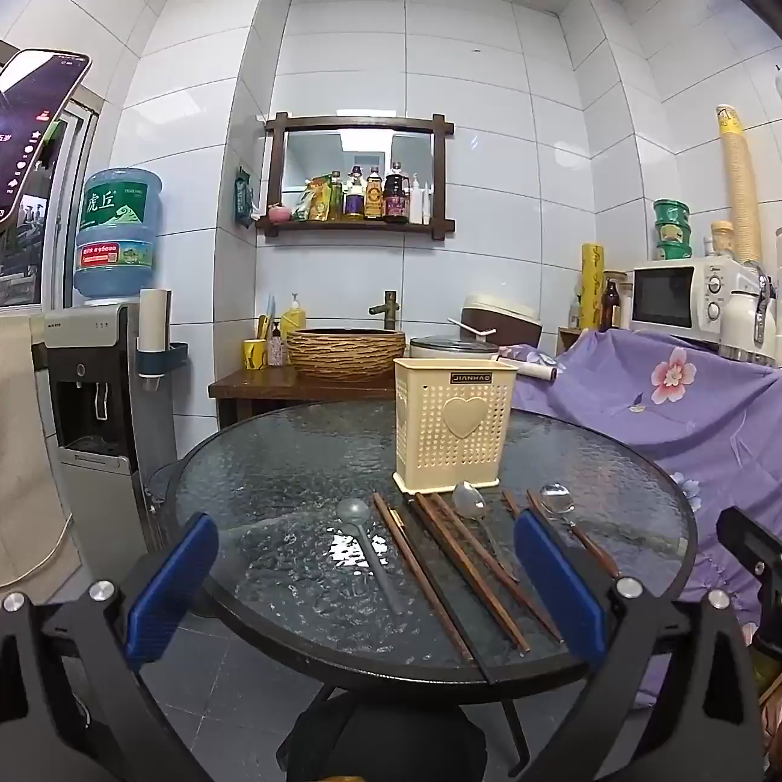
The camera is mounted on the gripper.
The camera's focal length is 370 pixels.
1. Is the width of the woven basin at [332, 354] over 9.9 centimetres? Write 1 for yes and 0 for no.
1
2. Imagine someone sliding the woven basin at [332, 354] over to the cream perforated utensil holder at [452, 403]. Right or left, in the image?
right
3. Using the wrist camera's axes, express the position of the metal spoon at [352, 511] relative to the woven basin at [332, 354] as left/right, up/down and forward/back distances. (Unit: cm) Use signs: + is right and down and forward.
8.4, 26.1, -66.7
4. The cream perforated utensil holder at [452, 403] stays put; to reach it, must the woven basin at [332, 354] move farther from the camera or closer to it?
closer
